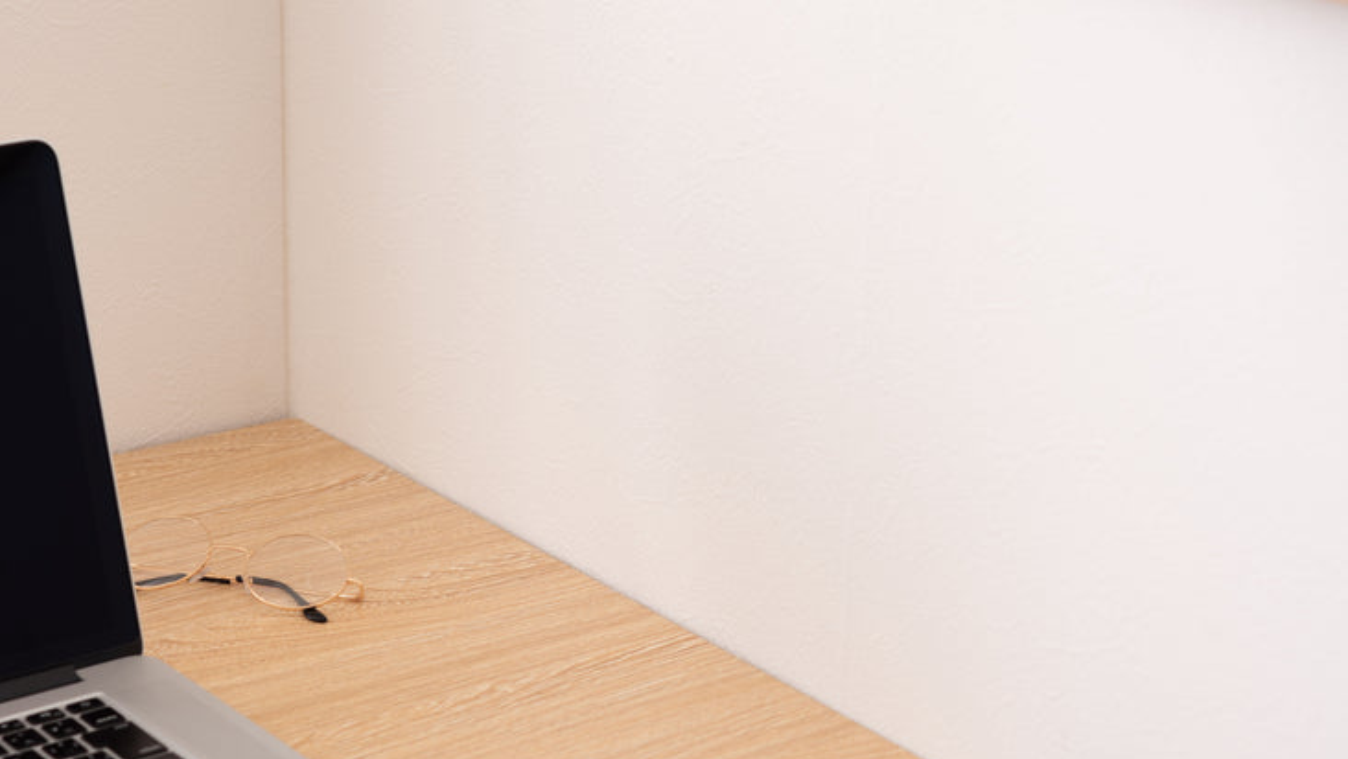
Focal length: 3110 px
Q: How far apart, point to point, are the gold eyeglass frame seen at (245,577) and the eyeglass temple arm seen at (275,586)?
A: Straight-line distance, the gold eyeglass frame seen at (245,577) to the eyeglass temple arm seen at (275,586): 0.02 m.
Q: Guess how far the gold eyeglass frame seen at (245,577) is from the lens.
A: Relative to the camera, the gold eyeglass frame seen at (245,577) sits at a depth of 1.44 m.
